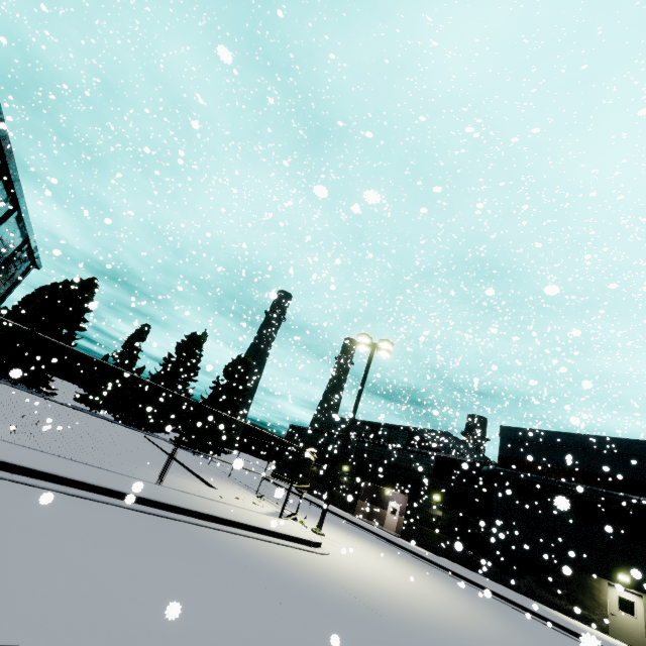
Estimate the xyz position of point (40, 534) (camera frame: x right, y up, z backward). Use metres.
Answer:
(-4.66, -3.49, -5.33)

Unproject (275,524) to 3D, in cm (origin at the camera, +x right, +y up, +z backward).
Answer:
(-113, -476, -764)

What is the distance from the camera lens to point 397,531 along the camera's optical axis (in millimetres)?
31266

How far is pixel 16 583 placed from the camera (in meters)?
3.92

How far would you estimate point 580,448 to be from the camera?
22922 mm

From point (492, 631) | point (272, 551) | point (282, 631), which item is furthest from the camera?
point (492, 631)

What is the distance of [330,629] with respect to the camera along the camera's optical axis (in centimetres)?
598

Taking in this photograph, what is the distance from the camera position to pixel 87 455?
1147 centimetres

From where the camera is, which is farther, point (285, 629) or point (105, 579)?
point (285, 629)

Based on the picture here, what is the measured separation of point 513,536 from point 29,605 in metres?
28.5

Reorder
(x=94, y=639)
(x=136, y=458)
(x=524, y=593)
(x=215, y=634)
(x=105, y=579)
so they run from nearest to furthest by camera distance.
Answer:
(x=94, y=639) → (x=215, y=634) → (x=105, y=579) → (x=136, y=458) → (x=524, y=593)

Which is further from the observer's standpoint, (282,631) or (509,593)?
(509,593)

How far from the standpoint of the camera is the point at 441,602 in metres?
11.5

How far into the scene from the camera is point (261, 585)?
6754 millimetres

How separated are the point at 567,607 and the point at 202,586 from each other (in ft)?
82.5

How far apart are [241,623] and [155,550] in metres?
2.53

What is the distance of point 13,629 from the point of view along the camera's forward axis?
10.6 ft

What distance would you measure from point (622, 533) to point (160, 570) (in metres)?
26.3

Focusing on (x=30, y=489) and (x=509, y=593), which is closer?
(x=30, y=489)

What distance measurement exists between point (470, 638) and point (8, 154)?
38.9 m

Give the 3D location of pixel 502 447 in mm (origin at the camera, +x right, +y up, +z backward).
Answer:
(14717, -10239, -26531)

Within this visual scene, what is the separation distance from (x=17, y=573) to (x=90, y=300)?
4771 centimetres

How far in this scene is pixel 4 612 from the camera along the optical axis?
3.42 m
